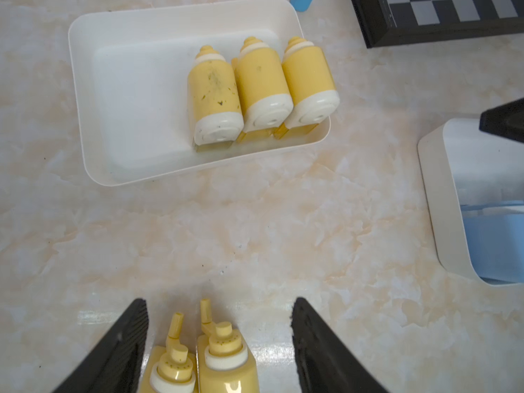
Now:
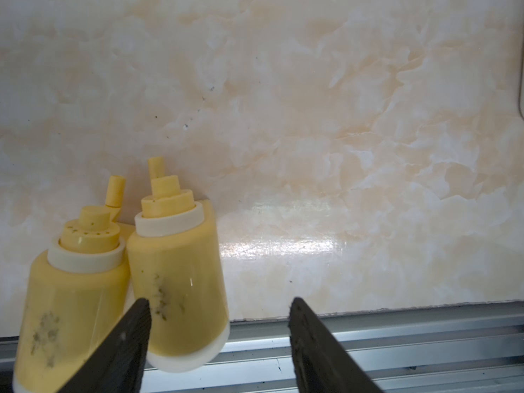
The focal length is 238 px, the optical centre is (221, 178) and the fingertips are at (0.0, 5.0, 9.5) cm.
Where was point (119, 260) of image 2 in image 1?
[194, 386]
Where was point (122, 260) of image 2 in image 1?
[195, 386]
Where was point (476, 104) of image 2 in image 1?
[411, 257]
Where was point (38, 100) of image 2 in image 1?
[124, 253]
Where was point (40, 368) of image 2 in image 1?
out of view
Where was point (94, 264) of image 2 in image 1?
[185, 391]
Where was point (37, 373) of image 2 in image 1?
out of view
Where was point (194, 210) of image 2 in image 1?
[243, 349]
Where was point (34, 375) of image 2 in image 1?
out of view
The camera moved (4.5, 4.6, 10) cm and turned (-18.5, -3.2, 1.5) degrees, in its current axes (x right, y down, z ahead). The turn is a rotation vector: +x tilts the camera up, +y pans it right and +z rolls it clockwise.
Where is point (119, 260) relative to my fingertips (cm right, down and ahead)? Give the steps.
Match in image 1: (194, 386)
Lens distortion: small
Corrected for the turn = (194, 386) rotated by (18.5, 3.2, -1.5) degrees = (215, 277)
Shift in x = 215 - 119 = 96 px
Pixels from centre = 215 - 221 = -6 px
Depth = (focal length · move right - pixels from centre · move ahead) / shift = (238 · 4.5 - (-6) · 10) / 96 = (1071 - (-60)) / 96 = 1131 / 96 = 11.8 cm
Right of the camera ≈ -5.0 cm
Down from the camera ≈ 3.8 cm
From the fingertips = (right, down, depth) - fingertips = (-5.0, 3.8, 11.8) - (0.0, 5.0, 9.5) = (-5.0, -1.2, 2.3) cm
Would closing now pinch that exact spot? no
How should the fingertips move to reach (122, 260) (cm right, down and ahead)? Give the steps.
Match in image 1: (195, 386)
Lens distortion: small
Corrected for the turn = (195, 386) rotated by (18.5, 3.2, -1.5) degrees = (216, 277)
Shift in x = 216 - 122 = 94 px
Pixels from centre = 216 - 221 = -5 px
Depth = (focal length · move right - pixels from centre · move ahead) / shift = (238 · 4.5 - (-5) · 10) / 94 = (1071 - (-50)) / 94 = 1121 / 94 = 11.9 cm
Right of the camera ≈ -5.0 cm
Down from the camera ≈ 3.9 cm
From the fingertips = (right, down, depth) - fingertips = (-5.0, 3.9, 11.9) - (0.0, 5.0, 9.5) = (-5.0, -1.1, 2.4) cm
Would closing now pinch that exact spot? no
